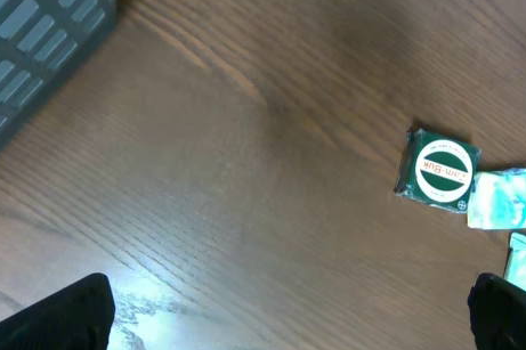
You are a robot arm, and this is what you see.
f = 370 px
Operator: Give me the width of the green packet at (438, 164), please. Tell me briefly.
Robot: I'd estimate 6.4 cm.
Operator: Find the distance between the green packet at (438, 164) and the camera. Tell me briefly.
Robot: The depth is 33.1 cm.
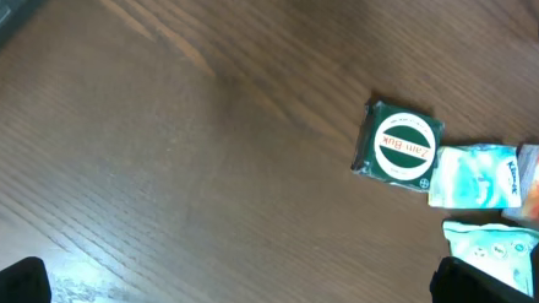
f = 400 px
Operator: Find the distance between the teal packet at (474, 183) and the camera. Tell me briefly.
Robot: The depth is 33.2 cm.
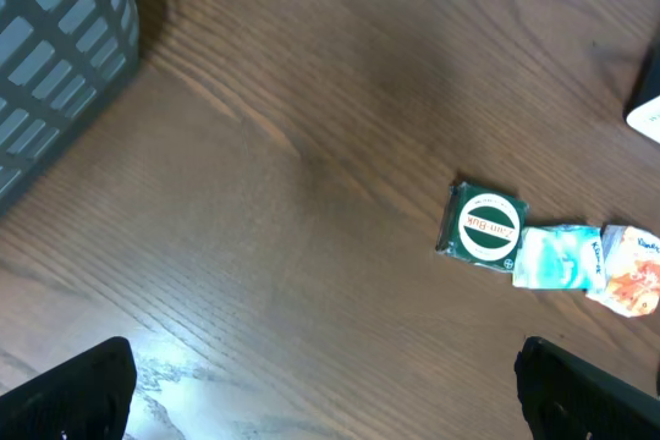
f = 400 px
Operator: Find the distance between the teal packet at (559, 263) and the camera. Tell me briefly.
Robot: The depth is 33.2 cm.
